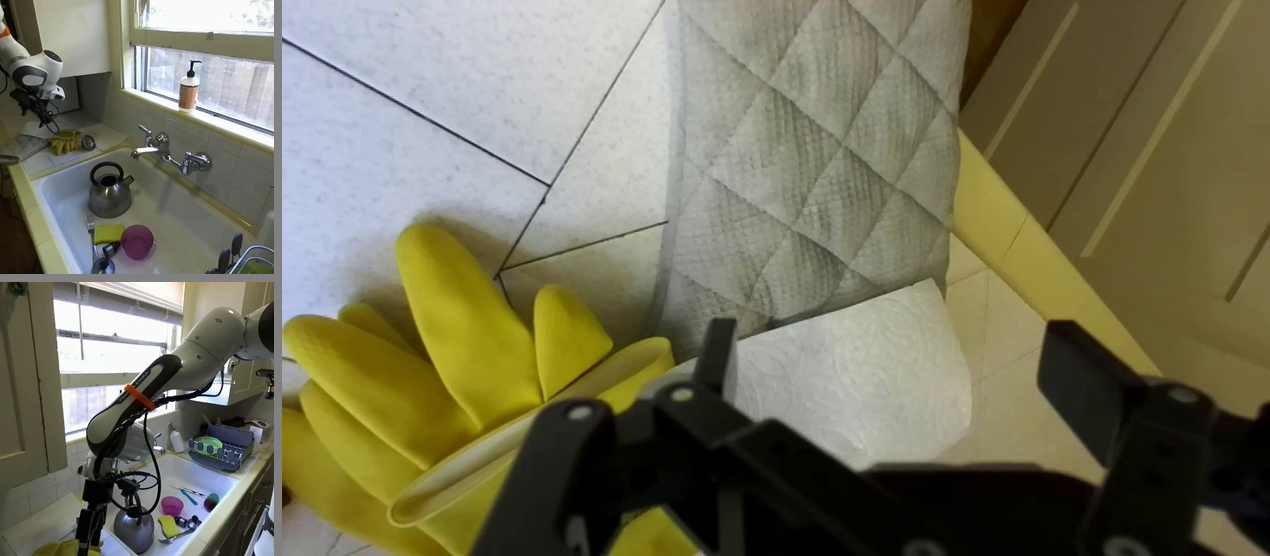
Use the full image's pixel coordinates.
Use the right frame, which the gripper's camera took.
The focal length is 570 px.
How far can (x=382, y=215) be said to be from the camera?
22.0cm

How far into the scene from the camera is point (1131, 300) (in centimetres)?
100.9

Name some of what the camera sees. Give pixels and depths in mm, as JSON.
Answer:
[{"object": "cuff", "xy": [475, 471], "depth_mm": 231}, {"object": "counter", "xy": [399, 139], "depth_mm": 215}]

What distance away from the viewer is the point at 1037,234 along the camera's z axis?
1.448 ft

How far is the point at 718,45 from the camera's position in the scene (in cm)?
22.8

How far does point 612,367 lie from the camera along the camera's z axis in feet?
0.820

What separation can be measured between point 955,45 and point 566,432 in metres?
0.258

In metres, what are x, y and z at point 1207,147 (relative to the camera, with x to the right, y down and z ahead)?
(0.762, -0.235, 1.013)

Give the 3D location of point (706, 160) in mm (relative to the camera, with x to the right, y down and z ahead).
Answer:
(-33, -52, 249)

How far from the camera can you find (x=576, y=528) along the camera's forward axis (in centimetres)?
8.1

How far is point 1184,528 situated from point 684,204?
0.723ft

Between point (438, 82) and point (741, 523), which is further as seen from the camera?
point (438, 82)

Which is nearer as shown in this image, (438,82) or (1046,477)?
(1046,477)

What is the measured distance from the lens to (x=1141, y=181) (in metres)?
1.063

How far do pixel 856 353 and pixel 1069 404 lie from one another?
0.163 metres

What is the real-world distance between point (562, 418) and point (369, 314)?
168mm

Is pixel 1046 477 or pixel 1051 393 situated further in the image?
pixel 1051 393

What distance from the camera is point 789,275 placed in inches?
11.17
